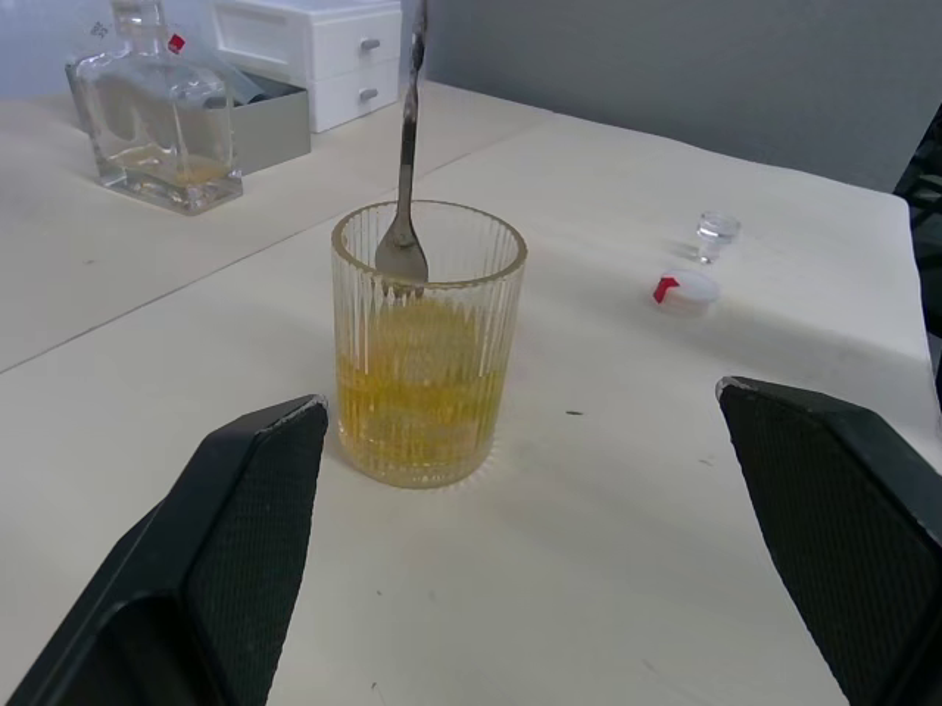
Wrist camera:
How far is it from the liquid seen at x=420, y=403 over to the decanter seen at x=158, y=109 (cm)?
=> 30.1 cm
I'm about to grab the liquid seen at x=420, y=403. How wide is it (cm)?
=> 6.4 cm
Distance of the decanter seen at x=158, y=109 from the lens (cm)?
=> 37.6 cm
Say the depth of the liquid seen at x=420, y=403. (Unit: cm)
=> 21.5 cm
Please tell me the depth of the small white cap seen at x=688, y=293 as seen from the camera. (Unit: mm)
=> 371 mm
